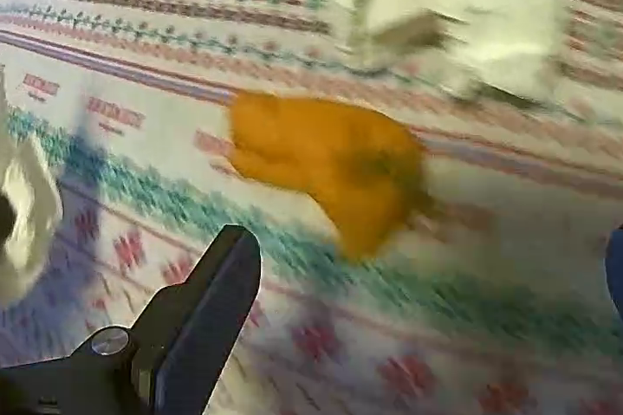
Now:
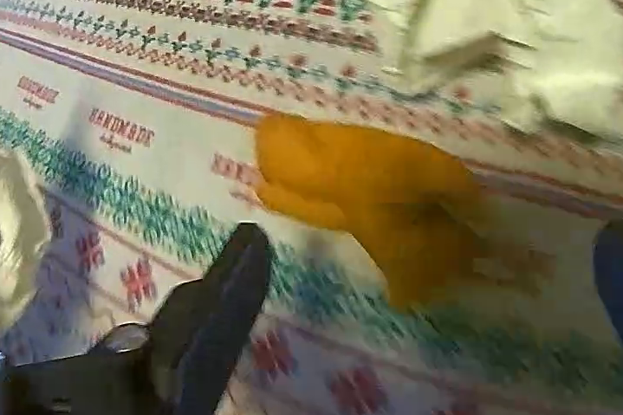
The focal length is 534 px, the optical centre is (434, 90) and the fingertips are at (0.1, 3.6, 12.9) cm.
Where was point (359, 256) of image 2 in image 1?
[317, 215]
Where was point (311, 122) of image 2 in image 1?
[280, 99]
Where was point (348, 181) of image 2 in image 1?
[308, 149]
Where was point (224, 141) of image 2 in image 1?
[206, 120]
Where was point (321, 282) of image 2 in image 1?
[286, 240]
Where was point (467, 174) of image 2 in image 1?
[412, 139]
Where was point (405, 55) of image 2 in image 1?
[354, 34]
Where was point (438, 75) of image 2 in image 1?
[389, 53]
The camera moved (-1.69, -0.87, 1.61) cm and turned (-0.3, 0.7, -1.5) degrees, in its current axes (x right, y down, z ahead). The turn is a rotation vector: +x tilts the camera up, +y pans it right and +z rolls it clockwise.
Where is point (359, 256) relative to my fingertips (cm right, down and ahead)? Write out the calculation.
In image 1: (317, 215)
Lens distortion: small
With the camera's turn undone = (317, 215) rotated by (0.3, -0.7, 1.5) degrees = (307, 209)
Shift in x = 307 - 359 = -52 px
Pixels from centre = 307 - 434 = -127 px
Depth = (focal length × move right - pixels from centre × move ahead) / shift = (534 × (-1.69) - (-127) × 1.61) / (-52) = (-902.46 - (-204.47)) / (-52) = -697.99 / (-52) = 13.4 cm
Right of the camera ≈ -2.0 cm
Down from the camera ≈ 4.3 cm
Offset = (right, down, depth) - fingertips = (-2.0, 4.3, 13.4) - (0.1, 3.6, 12.9) = (-2.1, 0.7, 0.5) cm
Would the fingertips close on that exact spot? maybe
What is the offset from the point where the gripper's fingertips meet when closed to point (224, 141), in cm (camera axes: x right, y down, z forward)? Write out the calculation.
In image 1: (206, 120)
Lens distortion: significant, but it mostly cancels in the depth
With the camera's turn undone = (206, 120) rotated by (0.3, -0.7, 1.5) degrees = (198, 111)
Shift in y = 111 - 141 = -30 px
Pixels from centre = 111 - 90 = 21 px
Depth = (focal length × move down - pixels from centre × move ahead) / shift = (534 × (-0.87) - 21 × 1.61) / (-30) = (-464.58 - 33.81) / (-30) = -498.39 / (-30) = 16.6 cm
Right of the camera ≈ -6.9 cm
Down from the camera ≈ 1.7 cm
Offset = (right, down, depth) - fingertips = (-6.9, 1.7, 16.6) - (0.1, 3.6, 12.9) = (-7.0, -1.9, 3.7) cm
Would the fingertips close on that exact spot? no
